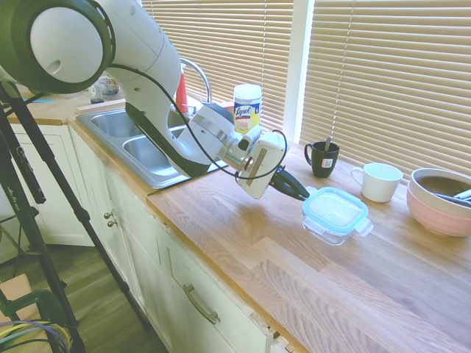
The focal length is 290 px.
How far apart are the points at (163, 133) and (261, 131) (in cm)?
25.0
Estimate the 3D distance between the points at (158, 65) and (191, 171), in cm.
24.7
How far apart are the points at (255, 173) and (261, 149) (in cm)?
7.9
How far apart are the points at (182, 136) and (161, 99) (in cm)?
15.5
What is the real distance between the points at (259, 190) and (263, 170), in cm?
7.0
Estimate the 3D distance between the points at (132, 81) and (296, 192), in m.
0.456
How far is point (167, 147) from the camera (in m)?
0.572
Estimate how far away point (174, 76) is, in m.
0.489
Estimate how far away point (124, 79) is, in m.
0.453
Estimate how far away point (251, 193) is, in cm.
79.0
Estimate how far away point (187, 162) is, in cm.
62.2
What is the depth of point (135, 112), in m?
0.498
